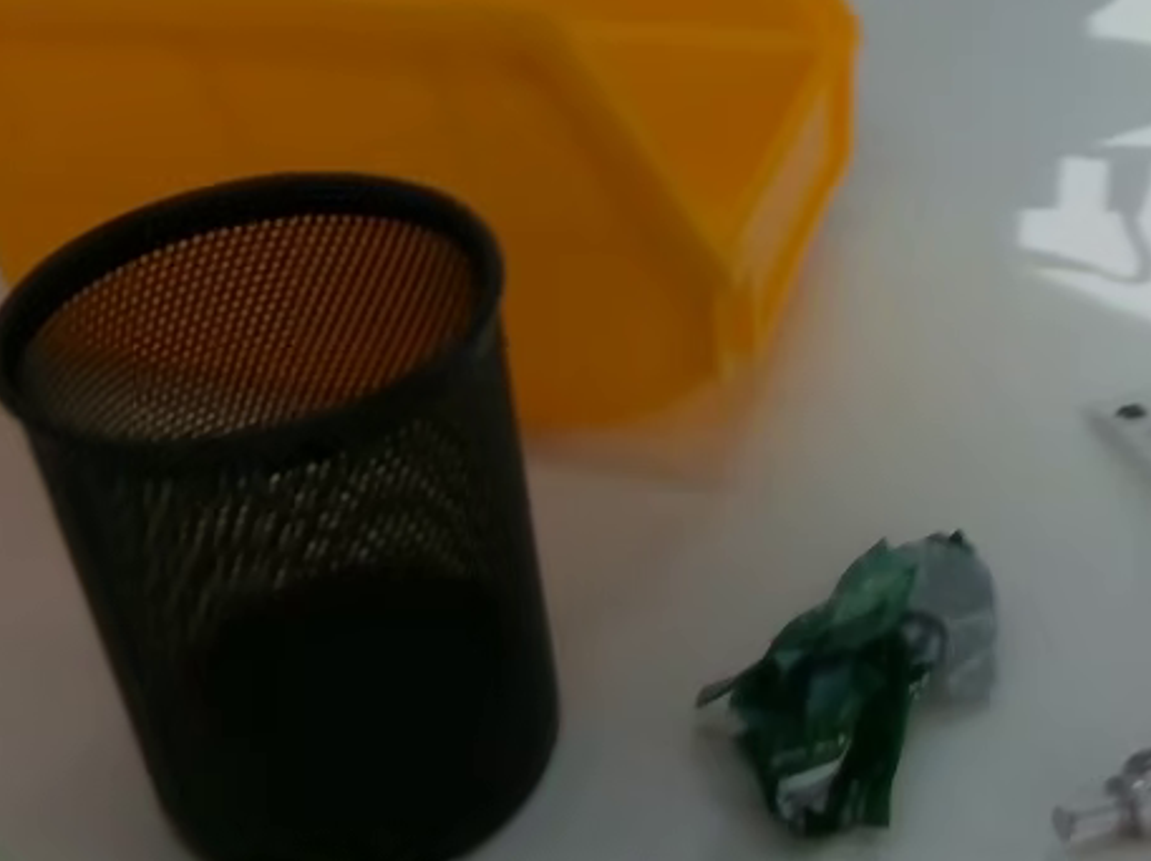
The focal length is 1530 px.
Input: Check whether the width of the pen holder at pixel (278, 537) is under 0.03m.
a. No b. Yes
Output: a
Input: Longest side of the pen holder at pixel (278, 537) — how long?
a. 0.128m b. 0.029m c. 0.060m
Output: a
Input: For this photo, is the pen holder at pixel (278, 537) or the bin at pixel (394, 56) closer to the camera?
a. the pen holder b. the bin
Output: a
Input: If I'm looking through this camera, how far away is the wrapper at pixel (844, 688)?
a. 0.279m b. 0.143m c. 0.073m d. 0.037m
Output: a
